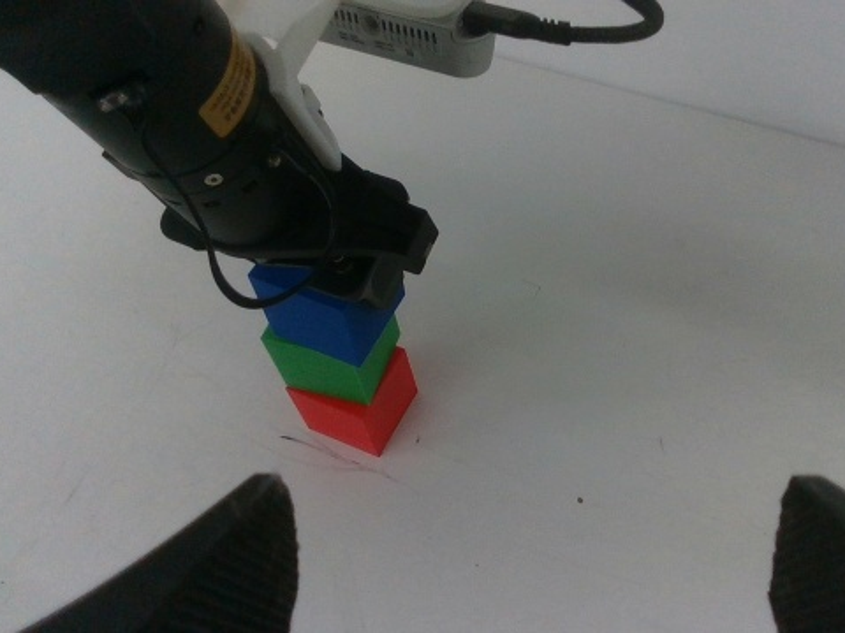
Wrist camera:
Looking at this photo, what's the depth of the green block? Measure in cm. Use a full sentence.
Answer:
The green block has a depth from the camera of 42.2cm.
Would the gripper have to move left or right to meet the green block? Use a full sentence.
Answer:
For alignment with the green block, the direction of travel is left.
